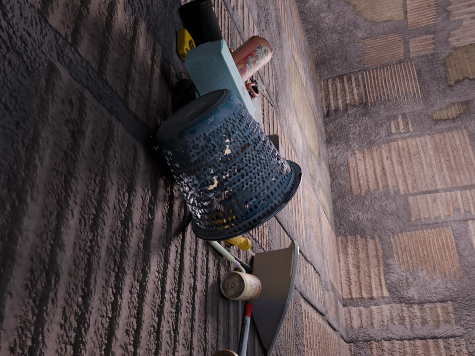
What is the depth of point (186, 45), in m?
0.924
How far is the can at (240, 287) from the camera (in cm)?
97.5
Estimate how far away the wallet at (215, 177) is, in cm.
95.3
